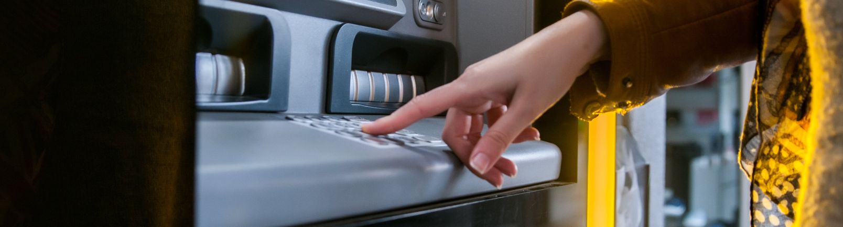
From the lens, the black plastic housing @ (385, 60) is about 581mm away.
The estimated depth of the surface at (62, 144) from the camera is 295mm.
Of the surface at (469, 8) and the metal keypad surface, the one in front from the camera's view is the metal keypad surface.
